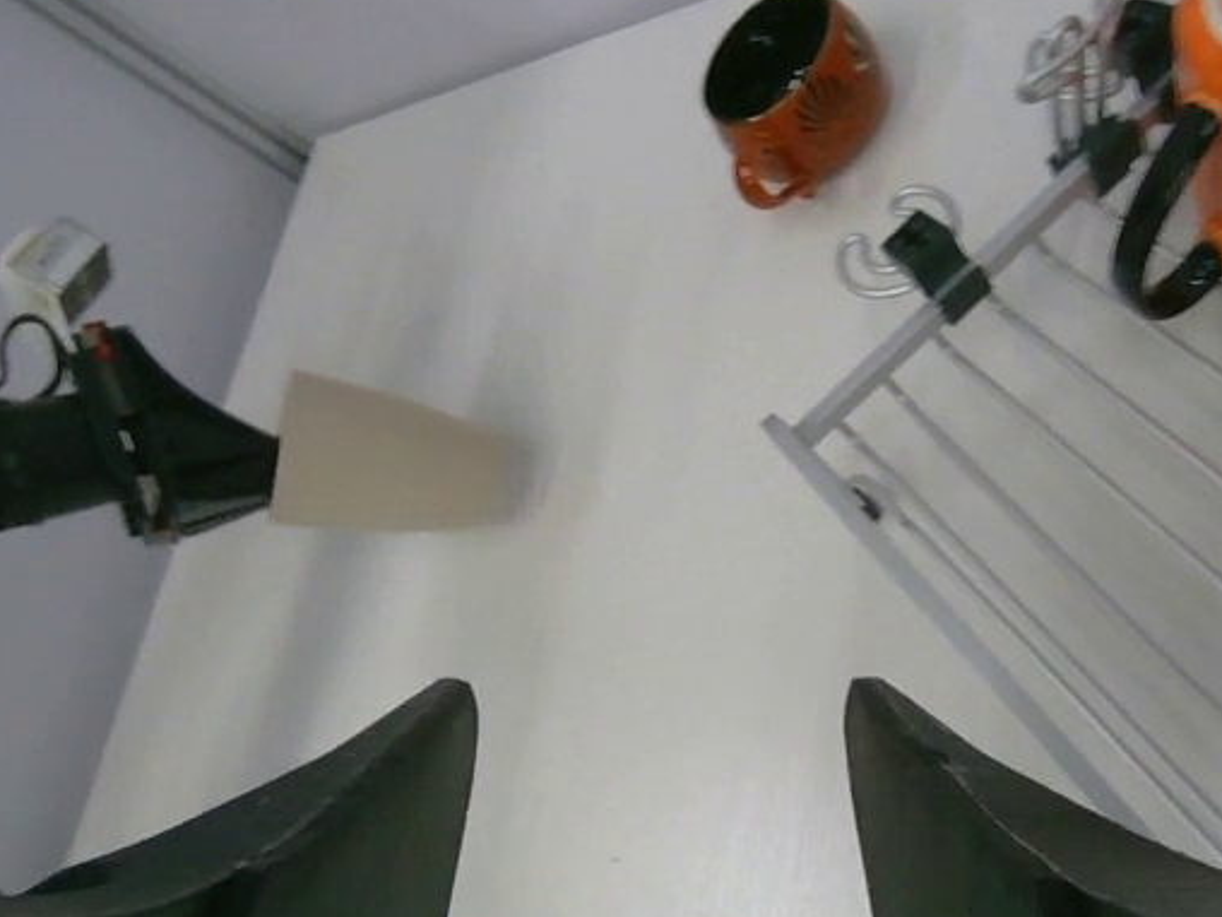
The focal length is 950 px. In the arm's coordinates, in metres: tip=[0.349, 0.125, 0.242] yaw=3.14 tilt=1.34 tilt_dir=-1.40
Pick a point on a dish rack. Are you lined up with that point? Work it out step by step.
Dish rack: pixel (1177, 530)
Spot straight below the gripper: (1061, 847)
Gap right in the picture ≈ 0.056 m
Gap up in the picture ≈ 0.101 m
Picture right, in the arm's axes = (cos(yaw), sin(yaw)) = (cos(3.14), sin(3.14)) = (-1.000, 0.002)
Picture up, in the arm's axes = (-sin(yaw), cos(yaw)) = (-0.002, -1.000)
Move = gap right * picture right + gap up * picture up = 0.056 * (-1.000, 0.002) + 0.101 * (-0.002, -1.000) = (-0.056, -0.101) m
Target = tip + move = (0.349, 0.125) + (-0.056, -0.101) = (0.293, 0.024) m
Distance to move = sqrt((-0.056)^2 + (-0.101)^2) = 0.115 m
Lined up (within 0.02 m)? 0.115 >= 0.02, so no
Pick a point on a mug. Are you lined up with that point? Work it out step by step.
Mug: pixel (814, 104)
Spot straight below the gripper: (1061, 847)
Gap right in the picture ≈ -0.042 m
Gap up in the picture ≈ 0.319 m
Picture right, in the arm's axes = (cos(yaw), sin(yaw)) = (cos(3.14), sin(3.14)) = (-1.000, 0.002)
Picture up, in the arm's axes = (-sin(yaw), cos(yaw)) = (-0.002, -1.000)
Move = gap right * picture right + gap up * picture up = -0.042 * (-1.000, 0.002) + 0.319 * (-0.002, -1.000) = (0.041, -0.319) m
Target = tip + move = (0.349, 0.125) + (0.041, -0.319) = (0.390, -0.194) m
Distance to move = sqrt(0.041^2 + (-0.319)^2) = 0.322 m
Lined up (within 0.02 m)? 0.322 >= 0.02, so no
